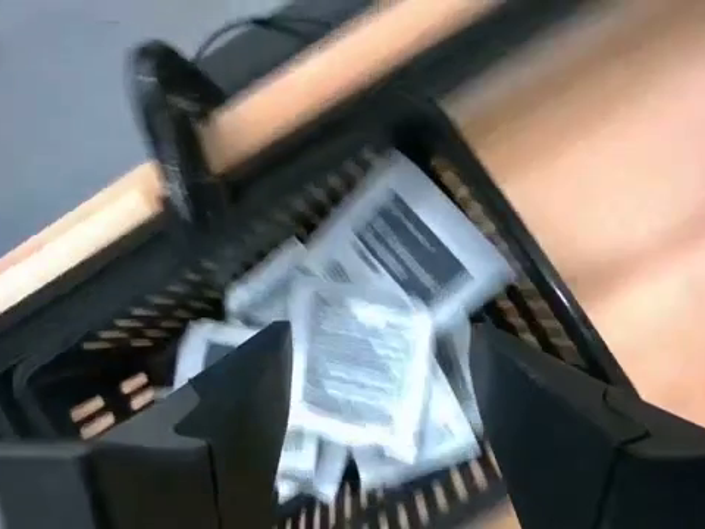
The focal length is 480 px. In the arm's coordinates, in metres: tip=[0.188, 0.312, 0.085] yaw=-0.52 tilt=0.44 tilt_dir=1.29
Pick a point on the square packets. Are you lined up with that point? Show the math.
Square packets: at (357, 346)
Where the gripper would land: (392, 339)
Error right in the picture ≈ -0.012 m
Error up in the picture ≈ -0.002 m
Picture right, in the arm's axes = (cos(yaw), sin(yaw)) = (cos(-0.52), sin(-0.52)) = (0.868, -0.497)
Picture up, in the arm's axes = (-sin(yaw), cos(yaw)) = (0.497, 0.868)
Move = error right × picture right + error up × picture up = -0.012 × (0.868, -0.497) + (-0.002) × (0.497, 0.868) = (-0.011, 0.004) m
Goal = tip + move = (0.188, 0.312) + (-0.011, 0.004) = (0.177, 0.316) m
Distance to move = √((-0.011)² + 0.004²) = 0.012 m
Lined up (within 0.02 m)? 0.012 < 0.02, so yes
